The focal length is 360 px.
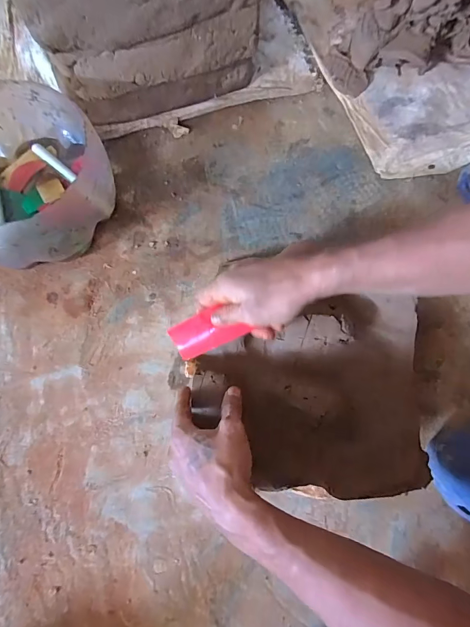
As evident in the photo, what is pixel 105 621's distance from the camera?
1.306ft

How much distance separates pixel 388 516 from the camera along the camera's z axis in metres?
0.419

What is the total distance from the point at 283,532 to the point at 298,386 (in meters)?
0.162

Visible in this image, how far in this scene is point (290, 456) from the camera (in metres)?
0.388

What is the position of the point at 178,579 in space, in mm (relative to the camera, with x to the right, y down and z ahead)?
(-64, 312, 409)

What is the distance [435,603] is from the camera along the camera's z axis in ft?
0.821

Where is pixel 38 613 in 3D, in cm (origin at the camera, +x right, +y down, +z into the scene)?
(-22.3, 34.4, 40.3)

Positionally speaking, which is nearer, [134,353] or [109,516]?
[109,516]

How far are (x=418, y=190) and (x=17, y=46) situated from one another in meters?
0.754

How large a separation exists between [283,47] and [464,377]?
0.643 meters

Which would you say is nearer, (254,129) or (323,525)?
(323,525)

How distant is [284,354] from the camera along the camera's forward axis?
0.447 meters

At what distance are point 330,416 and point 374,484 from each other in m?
0.081

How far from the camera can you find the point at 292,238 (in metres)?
0.554

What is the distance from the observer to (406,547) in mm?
402

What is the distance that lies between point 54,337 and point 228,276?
29.8 cm

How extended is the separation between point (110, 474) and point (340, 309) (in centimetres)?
35.6

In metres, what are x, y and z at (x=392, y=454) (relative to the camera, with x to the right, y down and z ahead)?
(0.166, 0.150, 0.368)

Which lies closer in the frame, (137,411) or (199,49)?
(137,411)

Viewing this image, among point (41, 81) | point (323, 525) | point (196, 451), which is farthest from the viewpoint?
point (41, 81)

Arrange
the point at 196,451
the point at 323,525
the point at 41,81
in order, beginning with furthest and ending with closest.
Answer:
the point at 41,81, the point at 323,525, the point at 196,451

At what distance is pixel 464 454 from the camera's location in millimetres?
393

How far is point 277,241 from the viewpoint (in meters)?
0.554
